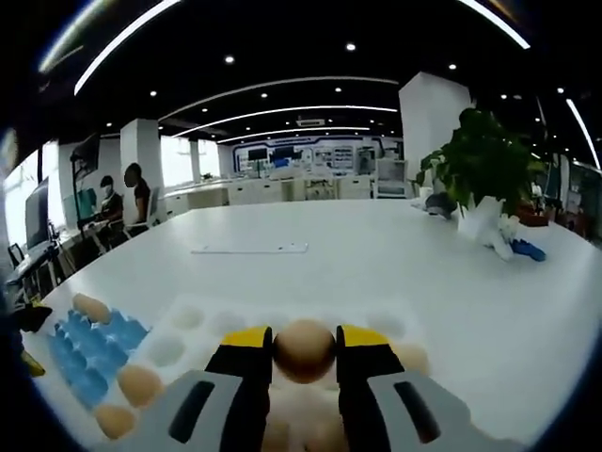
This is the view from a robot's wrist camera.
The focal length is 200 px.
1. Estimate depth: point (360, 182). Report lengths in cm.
257.0 cm
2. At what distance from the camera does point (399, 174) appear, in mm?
2607 mm
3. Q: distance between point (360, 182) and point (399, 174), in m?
0.657 m
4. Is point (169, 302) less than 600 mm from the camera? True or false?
True
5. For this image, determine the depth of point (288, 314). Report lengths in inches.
8.0 in
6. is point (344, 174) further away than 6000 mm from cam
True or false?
False
